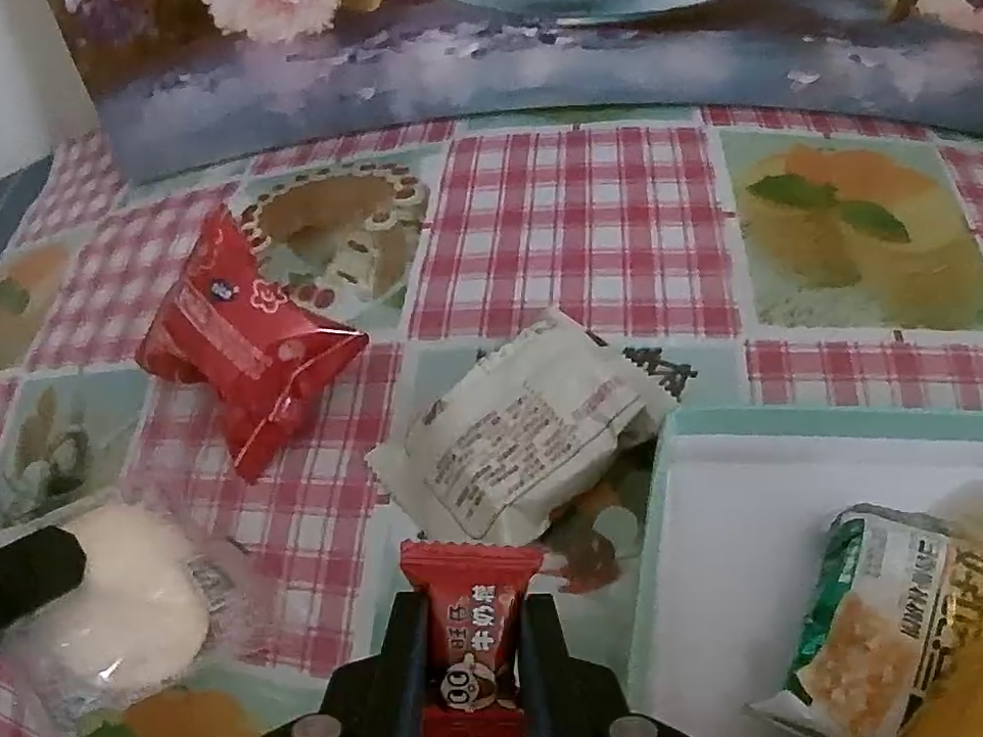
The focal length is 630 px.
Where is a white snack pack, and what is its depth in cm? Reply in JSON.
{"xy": [543, 414], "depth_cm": 18.7}
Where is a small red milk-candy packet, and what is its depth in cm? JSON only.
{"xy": [474, 585], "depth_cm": 11.8}
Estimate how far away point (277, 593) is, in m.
0.20
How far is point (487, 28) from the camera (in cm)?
25.0
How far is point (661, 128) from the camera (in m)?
0.26
